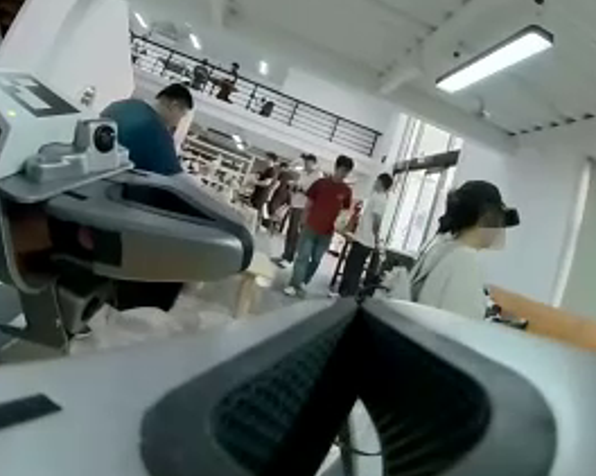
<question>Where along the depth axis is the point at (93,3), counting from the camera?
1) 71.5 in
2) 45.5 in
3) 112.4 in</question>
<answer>3</answer>
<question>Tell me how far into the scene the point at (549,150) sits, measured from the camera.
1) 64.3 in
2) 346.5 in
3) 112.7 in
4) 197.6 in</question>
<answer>3</answer>
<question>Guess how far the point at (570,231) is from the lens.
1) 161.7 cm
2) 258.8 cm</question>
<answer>2</answer>
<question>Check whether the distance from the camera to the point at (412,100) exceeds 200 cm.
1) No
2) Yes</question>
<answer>2</answer>
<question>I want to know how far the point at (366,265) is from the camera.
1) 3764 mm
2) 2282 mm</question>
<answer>1</answer>
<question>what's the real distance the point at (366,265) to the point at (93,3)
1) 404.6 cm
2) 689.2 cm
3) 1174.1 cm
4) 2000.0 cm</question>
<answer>1</answer>
